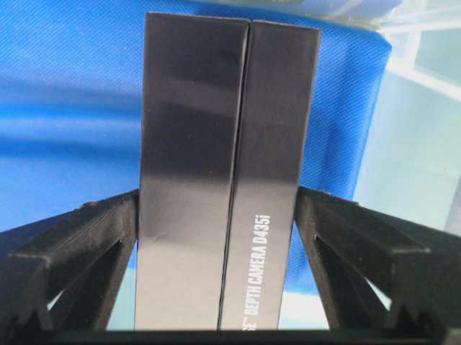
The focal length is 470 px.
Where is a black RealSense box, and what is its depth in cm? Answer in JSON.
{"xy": [282, 50], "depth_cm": 12.6}
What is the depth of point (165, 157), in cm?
13.3
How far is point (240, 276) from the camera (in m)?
0.146
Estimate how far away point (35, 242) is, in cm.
9.7
